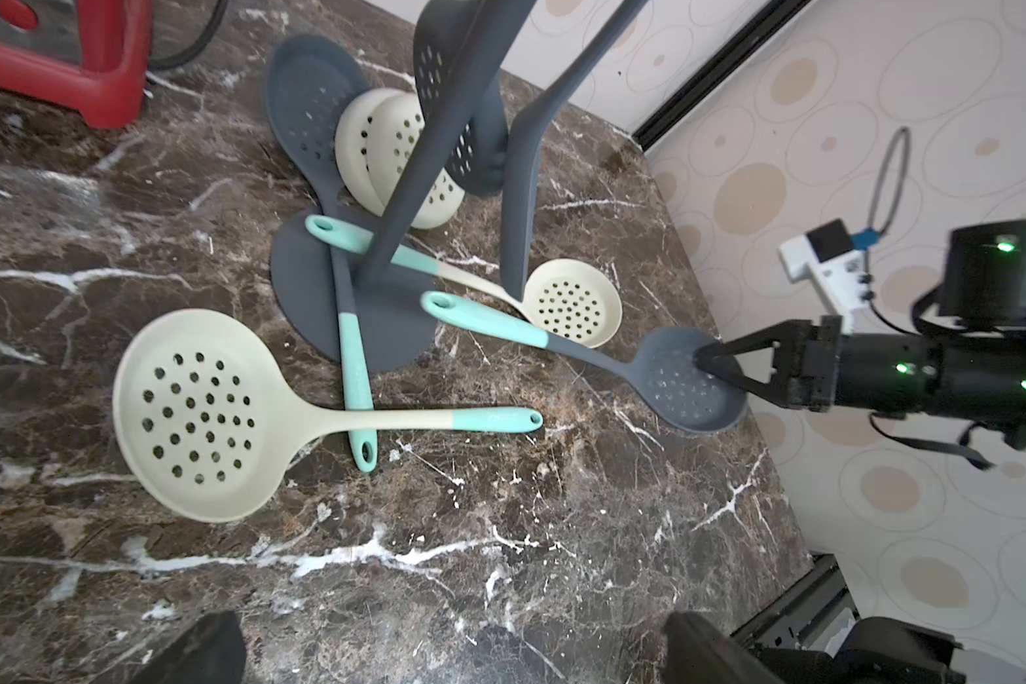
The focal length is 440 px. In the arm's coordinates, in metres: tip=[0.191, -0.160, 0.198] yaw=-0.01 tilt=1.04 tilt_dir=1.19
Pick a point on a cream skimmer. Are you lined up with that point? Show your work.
Cream skimmer: pixel (194, 413)
Spot straight below the gripper: (267, 622)
Error right in the image ≈ -0.060 m
Error up in the image ≈ 0.091 m
Image right, in the arm's axes = (cos(yaw), sin(yaw)) = (cos(-0.01), sin(-0.01)) = (1.000, -0.010)
Image up, in the arm's axes = (-sin(yaw), cos(yaw)) = (0.010, 1.000)
Move = error right × image right + error up × image up = -0.060 × (1.000, -0.010) + 0.091 × (0.010, 1.000) = (-0.059, 0.092) m
Target = tip + move = (0.191, -0.160) + (-0.059, 0.092) = (0.132, -0.068) m
Distance to move = √((-0.059)² + 0.092²) = 0.109 m
Lined up (within 0.02 m)? 0.109 ≥ 0.02, so no
